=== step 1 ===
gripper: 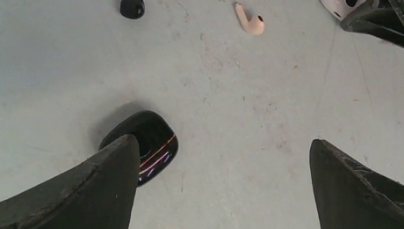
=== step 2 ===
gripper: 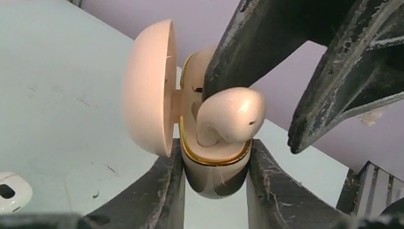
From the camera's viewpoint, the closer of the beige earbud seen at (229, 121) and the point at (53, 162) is the beige earbud seen at (229, 121).
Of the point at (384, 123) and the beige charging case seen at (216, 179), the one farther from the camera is the point at (384, 123).
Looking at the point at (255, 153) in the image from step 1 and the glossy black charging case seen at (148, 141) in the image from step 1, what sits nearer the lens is the glossy black charging case seen at (148, 141) in the image from step 1.
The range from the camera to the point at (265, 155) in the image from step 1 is 32.7 centimeters.
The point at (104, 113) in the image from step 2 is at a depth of 56.2 centimeters.
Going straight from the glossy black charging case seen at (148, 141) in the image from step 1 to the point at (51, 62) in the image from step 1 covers 8.8 centimeters.
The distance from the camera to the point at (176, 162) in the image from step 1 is 30.0 centimeters.
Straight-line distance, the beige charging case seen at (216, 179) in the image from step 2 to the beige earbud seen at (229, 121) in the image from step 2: 2.4 centimeters.
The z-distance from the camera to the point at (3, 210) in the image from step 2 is 36.3 centimeters.
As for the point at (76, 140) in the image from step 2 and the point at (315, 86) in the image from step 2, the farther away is the point at (76, 140) in the image from step 2.
